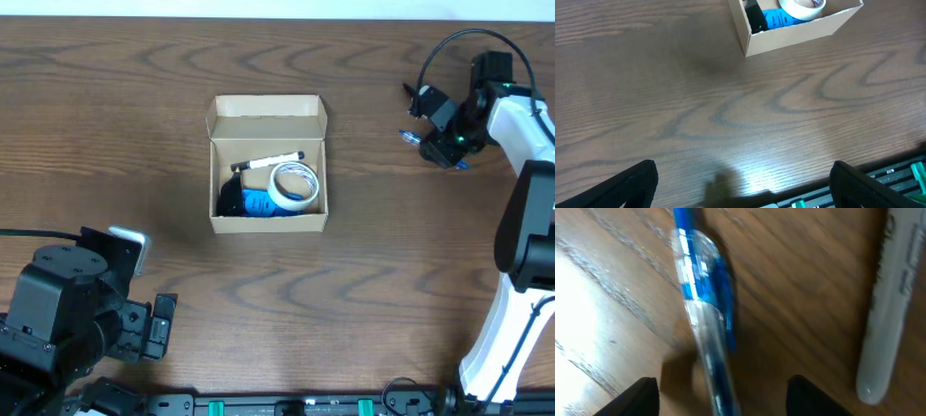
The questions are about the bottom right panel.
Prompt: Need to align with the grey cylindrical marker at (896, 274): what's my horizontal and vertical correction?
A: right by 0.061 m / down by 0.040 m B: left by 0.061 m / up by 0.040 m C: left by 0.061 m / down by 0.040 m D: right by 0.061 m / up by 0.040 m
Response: D: right by 0.061 m / up by 0.040 m

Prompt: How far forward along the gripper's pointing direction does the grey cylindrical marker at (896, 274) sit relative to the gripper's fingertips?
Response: 0.015 m.

